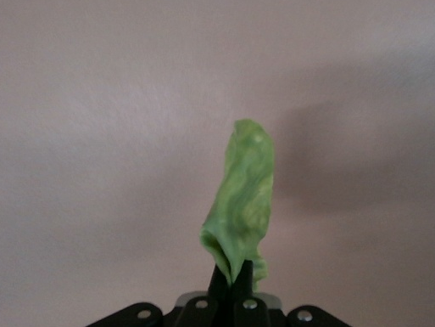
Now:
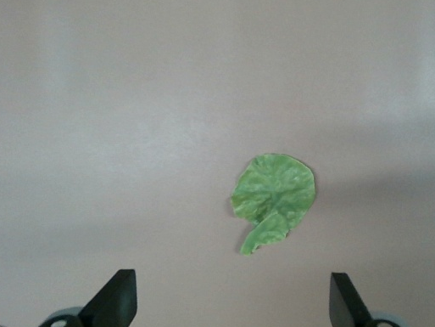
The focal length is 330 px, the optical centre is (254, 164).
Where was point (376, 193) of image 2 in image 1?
[378, 178]
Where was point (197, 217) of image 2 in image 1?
[117, 231]
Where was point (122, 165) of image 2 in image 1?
out of view
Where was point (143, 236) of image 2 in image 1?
[46, 262]
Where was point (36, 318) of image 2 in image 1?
out of view
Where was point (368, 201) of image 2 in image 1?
[367, 191]
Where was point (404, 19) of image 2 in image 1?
out of view
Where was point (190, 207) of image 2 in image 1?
[106, 218]
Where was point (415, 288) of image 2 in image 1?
out of view
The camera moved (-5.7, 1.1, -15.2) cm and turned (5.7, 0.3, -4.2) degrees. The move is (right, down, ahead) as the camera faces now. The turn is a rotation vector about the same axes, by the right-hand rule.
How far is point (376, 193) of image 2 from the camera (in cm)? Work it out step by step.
In image 1: (378, 178)
Lens distortion: small
Without the rotation = (378, 178) rotated by (-5.7, -0.3, 4.2) degrees = (375, 220)
Disparity in y = 220 - 193 = 27 px
Pixels from centre = 220 - 164 = 56 px
Depth = (focal length · move down - pixels from centre · move ahead) / disparity = (330 · 1.1 - 56 · (-15.2)) / 27 = (363 - (-851.2)) / 27 = 1214.2 / 27 = 45.0 cm
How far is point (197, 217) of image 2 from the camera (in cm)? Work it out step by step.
In image 1: (117, 231)
Lens distortion: small
Without the rotation = (117, 231) rotated by (-5.7, -0.3, 4.2) degrees = (106, 255)
Disparity in x = 106 - 197 = -91 px
Pixels from centre = 106 - 254 = -148 px
Depth = (focal length · move right - pixels from centre · move ahead) / disparity = (330 · (-5.7) - (-148) · (-15.2)) / (-91) = (-1881 - 2249.6) / (-91) = -4130.6 / (-91) = 45.4 cm
